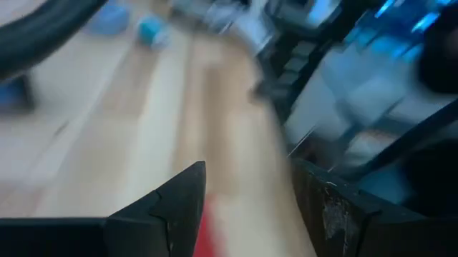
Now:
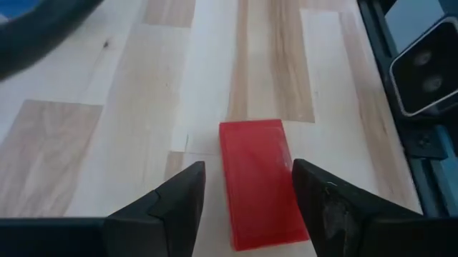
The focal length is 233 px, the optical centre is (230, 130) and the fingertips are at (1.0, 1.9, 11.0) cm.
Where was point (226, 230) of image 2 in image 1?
out of view
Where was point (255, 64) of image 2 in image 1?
[190, 152]
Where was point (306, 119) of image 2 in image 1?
[232, 193]
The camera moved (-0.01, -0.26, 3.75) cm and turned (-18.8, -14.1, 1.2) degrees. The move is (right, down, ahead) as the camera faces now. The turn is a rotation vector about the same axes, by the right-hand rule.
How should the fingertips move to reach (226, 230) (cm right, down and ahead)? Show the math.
Match in image 1: out of view, so can't triangulate
Estimated depth ≈ 11.5 cm
Right of the camera = (x − centre x) × depth / focal length = (226 − 230) × 11.5 / 233 = -0.2 cm
Down from the camera = (y − centre y) × depth / focal length = (230 − 130) × 11.5 / 233 = 4.9 cm
Offset = (right, down, depth) − fingertips = (-0.2, 4.9, 11.5) − (1.0, 1.9, 11.0) = (-1.2, 3.0, 0.5) cm
Would the fingertips close on that exact spot? no
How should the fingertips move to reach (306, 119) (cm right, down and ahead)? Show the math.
Match in image 1: (232, 193)
Lens distortion: small, but the parallax is too slight for a reliable depth
Estimated depth ≈ 14.8 cm
Right of the camera = (x − centre x) × depth / focal length = (306 − 230) × 14.8 / 233 = 4.8 cm
Down from the camera = (y − centre y) × depth / focal length = (119 − 130) × 14.8 / 233 = -0.7 cm
Offset = (right, down, depth) − fingertips = (4.8, -0.7, 14.8) − (1.0, 1.9, 11.0) = (3.8, -2.6, 3.8) cm
Would the fingertips close on that exact spot? no
